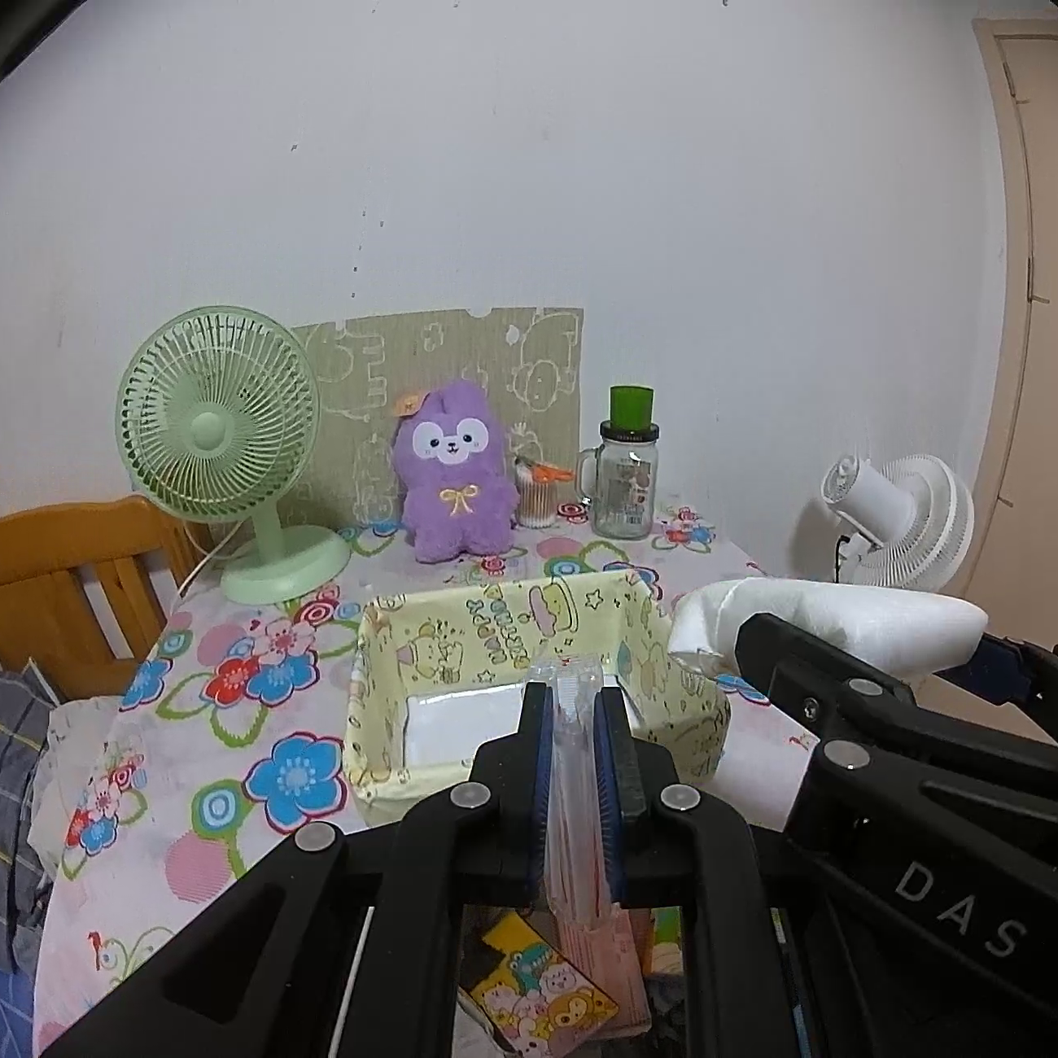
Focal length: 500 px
Would a depth camera at this viewpoint give the green fan a lesser depth reading than the purple plush? Answer: yes
Should someone behind the camera, looking the same way, grab the green fan with their right or left hand if they want to reach across their body? Answer: right
Suppose something hits the purple plush on the side opposite the green fan. Does the purple plush move left or right in the image? Answer: left
